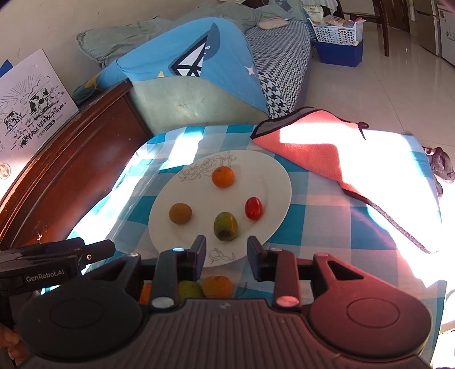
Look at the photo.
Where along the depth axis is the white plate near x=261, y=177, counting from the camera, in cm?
29cm

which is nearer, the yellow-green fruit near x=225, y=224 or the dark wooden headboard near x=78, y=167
the yellow-green fruit

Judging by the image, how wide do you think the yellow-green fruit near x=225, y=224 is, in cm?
3cm

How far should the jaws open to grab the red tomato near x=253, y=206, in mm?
21mm

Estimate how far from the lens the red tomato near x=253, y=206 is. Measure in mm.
244mm

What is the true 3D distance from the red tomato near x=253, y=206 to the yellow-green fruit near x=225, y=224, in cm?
4cm

